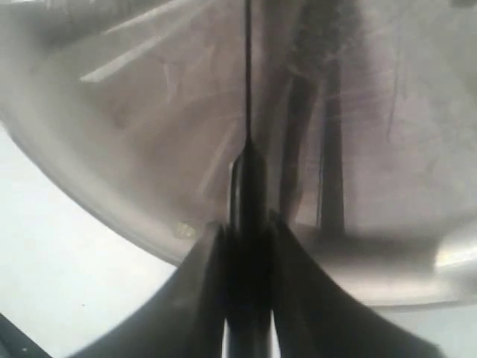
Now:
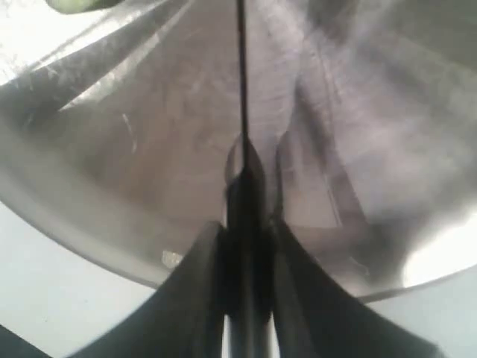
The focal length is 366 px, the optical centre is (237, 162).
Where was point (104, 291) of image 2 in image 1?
[86, 268]
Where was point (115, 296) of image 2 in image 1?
[96, 274]
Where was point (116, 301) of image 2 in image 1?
[96, 280]
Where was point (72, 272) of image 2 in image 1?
[57, 241]
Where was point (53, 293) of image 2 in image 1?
[29, 257]
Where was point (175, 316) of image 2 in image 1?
on the gripper
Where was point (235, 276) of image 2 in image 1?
moved
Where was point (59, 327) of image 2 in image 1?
[26, 293]
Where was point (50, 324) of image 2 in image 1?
[17, 287]
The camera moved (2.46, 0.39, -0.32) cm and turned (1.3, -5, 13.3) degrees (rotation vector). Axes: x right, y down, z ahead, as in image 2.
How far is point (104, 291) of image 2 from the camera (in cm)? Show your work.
Match in image 1: (86, 268)
Lens distortion: small
Corrected for the turn = (86, 268) rotated by (-1.3, 5, -13.3) degrees = (149, 302)
Parallax in x = 149 - 104 = 45 px
Pixels from centre = 149 - 237 = -88 px
Depth = (focal length * move right - pixels from centre * move ahead) / parallax = (366 * 2.46 - (-88) * (-0.32)) / 45 = (900.36 - 28.16) / 45 = 872.2 / 45 = 19.4 cm
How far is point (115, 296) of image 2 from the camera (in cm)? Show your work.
Match in image 1: (96, 274)
Lens distortion: small
Corrected for the turn = (96, 274) rotated by (-1.3, 5, -13.3) degrees = (160, 305)
Parallax in x = 160 - 115 = 45 px
Pixels from centre = 160 - 237 = -77 px
Depth = (focal length * move right - pixels from centre * move ahead) / parallax = (366 * 2.46 - (-77) * (-0.32)) / 45 = (900.36 - 24.64) / 45 = 875.72 / 45 = 19.5 cm
